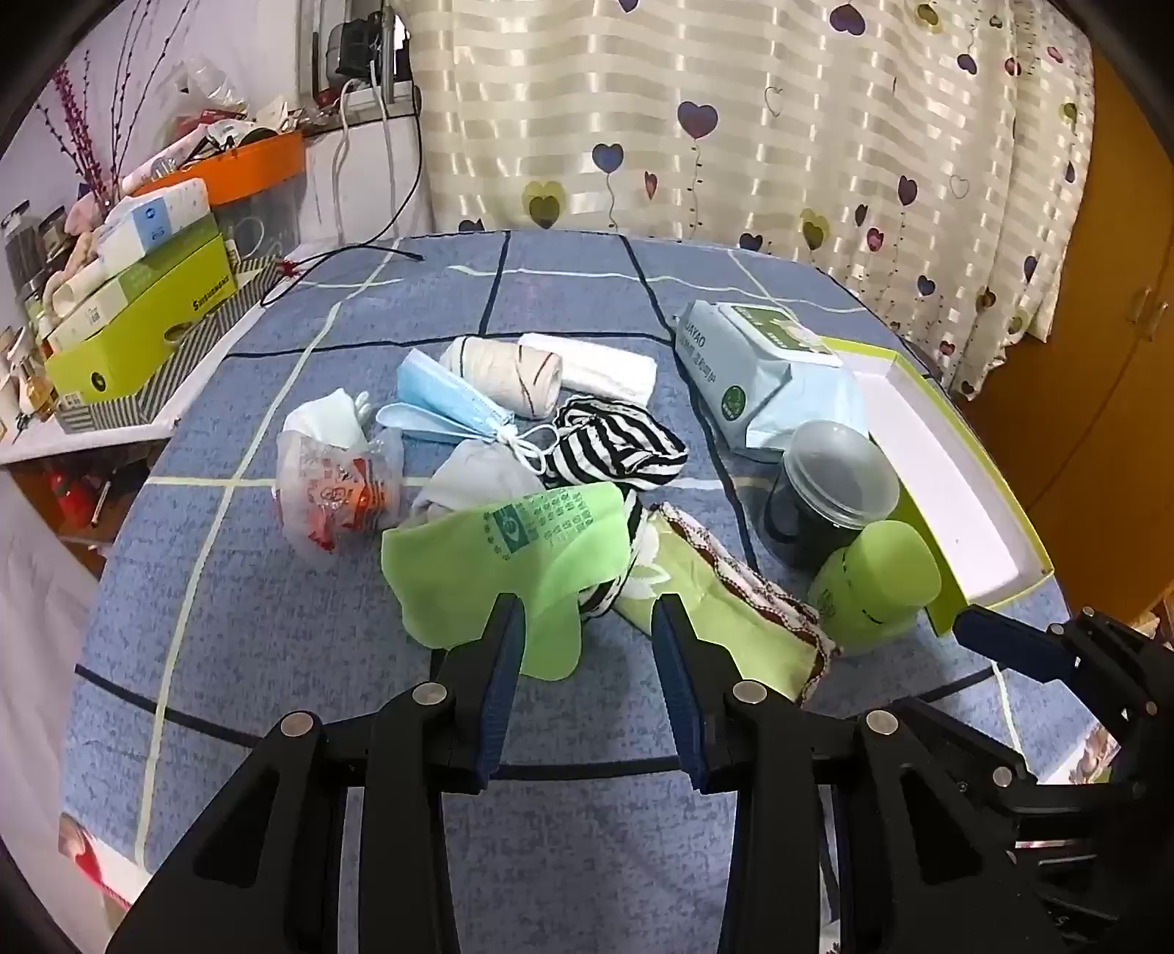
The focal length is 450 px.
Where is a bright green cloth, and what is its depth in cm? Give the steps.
Pixel: (552, 544)
Opposite edges: (403, 620), (627, 567)
Size in the image = √((627 - 403)² + (620 - 567)²) = 230 px
Physical size ≈ 9.4 cm
Depth = focal length × physical size / size in the image = 450 × 9.4 / 230 = 18.4 cm
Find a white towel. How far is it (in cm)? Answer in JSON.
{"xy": [609, 372], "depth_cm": 30.9}
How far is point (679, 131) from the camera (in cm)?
52.7
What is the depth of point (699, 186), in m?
0.601
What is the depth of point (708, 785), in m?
0.066
